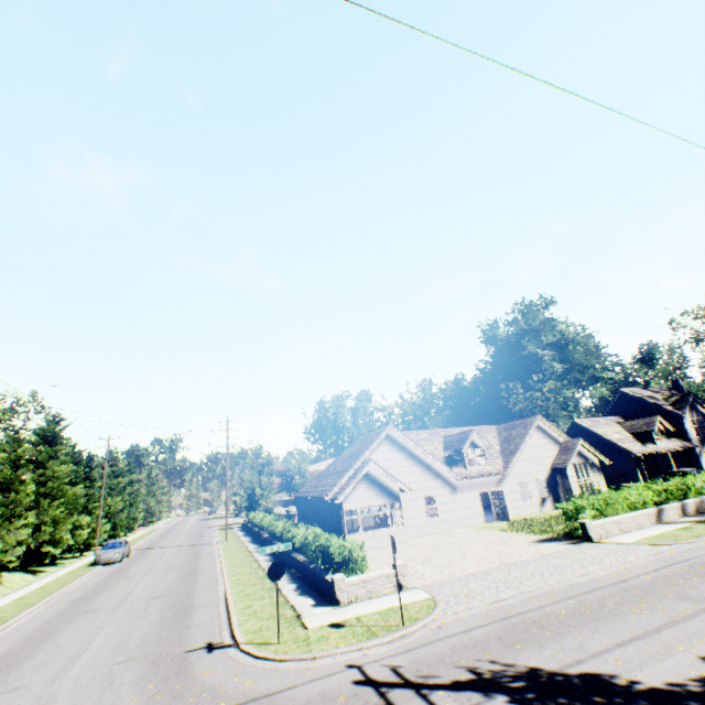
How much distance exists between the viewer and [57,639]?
12742 mm

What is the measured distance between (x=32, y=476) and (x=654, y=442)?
190 ft

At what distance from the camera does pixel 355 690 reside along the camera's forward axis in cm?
742

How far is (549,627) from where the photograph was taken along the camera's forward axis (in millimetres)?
9109

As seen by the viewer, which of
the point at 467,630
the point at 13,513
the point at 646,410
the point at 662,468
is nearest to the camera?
the point at 467,630

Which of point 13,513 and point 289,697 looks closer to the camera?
point 289,697

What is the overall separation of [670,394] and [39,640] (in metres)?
62.9

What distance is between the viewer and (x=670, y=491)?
21641 millimetres

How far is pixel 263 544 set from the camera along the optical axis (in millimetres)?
28750

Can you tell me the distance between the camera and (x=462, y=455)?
28.6 metres

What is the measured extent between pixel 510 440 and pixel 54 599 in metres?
33.3

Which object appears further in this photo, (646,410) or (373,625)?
(646,410)

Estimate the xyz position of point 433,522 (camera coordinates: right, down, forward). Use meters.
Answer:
(5.79, 12.16, 25.19)

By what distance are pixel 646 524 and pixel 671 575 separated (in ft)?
29.6

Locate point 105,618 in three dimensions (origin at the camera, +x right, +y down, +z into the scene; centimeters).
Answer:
(-1020, 1097, 1454)

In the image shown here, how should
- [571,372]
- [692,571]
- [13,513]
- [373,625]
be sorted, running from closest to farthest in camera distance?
[373,625]
[692,571]
[13,513]
[571,372]

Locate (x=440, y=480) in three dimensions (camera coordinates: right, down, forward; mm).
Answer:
(6595, 9665, 26547)

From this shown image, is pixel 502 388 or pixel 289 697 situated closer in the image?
pixel 289 697

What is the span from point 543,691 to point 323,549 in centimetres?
1103

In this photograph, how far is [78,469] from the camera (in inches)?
1324

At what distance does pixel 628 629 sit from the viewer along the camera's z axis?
27.9ft

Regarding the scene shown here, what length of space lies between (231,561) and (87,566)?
49.0ft

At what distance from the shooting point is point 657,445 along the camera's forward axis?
37.0 m
